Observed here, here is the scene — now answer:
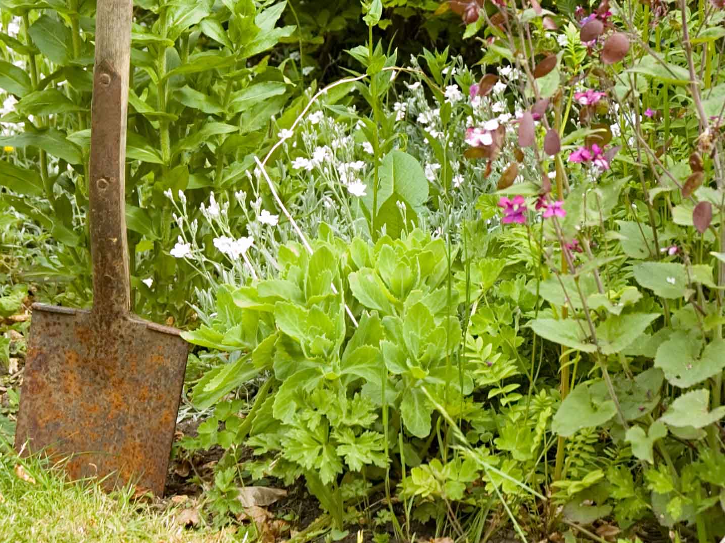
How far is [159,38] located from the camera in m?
2.55

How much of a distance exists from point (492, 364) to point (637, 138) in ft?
1.88

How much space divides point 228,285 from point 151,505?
60 cm

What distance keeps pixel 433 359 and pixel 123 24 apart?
112 cm

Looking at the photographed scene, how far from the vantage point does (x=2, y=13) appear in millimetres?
3838

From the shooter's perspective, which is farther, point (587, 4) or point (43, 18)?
point (587, 4)

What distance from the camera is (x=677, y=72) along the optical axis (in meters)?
1.66

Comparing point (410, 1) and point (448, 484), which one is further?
point (410, 1)

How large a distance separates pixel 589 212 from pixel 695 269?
0.72 ft

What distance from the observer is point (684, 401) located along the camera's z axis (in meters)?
1.63

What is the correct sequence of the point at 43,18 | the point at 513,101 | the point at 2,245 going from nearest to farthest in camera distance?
1. the point at 43,18
2. the point at 2,245
3. the point at 513,101

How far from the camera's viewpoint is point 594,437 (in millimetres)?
1959

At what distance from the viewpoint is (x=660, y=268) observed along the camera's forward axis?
1.74m

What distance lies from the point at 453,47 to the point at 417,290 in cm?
318

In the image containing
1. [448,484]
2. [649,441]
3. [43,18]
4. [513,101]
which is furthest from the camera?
[513,101]

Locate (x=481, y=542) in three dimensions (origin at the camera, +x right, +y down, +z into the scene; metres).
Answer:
(0.26, 0.59, 2.07)

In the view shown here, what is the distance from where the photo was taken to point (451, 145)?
12.2ft

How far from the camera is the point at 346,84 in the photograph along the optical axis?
11.1ft

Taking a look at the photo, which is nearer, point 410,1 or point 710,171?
point 710,171

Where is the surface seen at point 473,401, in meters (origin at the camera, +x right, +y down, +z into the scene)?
(0.28, 0.32, 2.39)

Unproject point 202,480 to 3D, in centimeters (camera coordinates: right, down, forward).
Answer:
(-40, 53, 245)

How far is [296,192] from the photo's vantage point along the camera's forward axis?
124 inches

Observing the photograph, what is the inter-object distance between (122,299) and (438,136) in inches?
62.9
